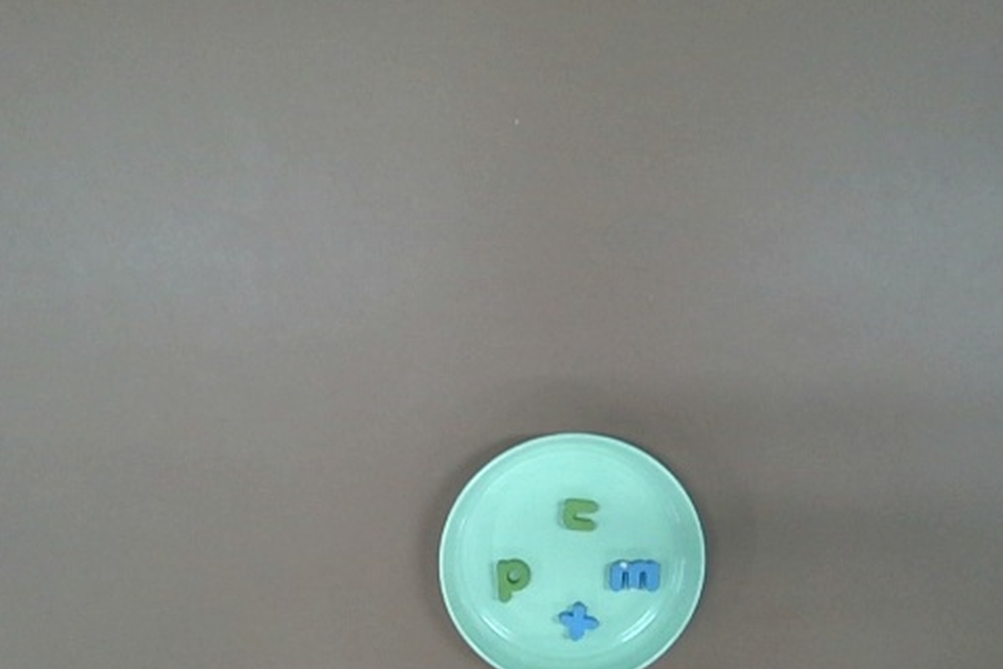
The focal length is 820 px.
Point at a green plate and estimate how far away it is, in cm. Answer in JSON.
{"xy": [570, 554], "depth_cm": 63.1}
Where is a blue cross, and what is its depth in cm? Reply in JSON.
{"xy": [577, 619], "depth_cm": 63.2}
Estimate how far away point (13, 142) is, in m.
0.58
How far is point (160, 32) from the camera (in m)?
0.57
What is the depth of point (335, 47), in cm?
57.8
